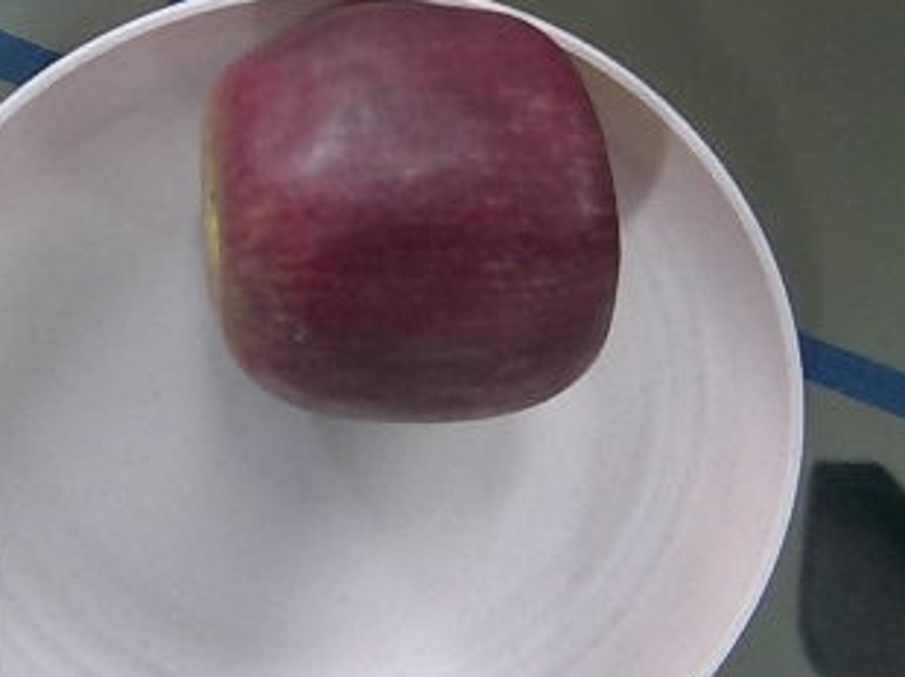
The width across the apple at pixel (413, 214) works out to 7 centimetres.
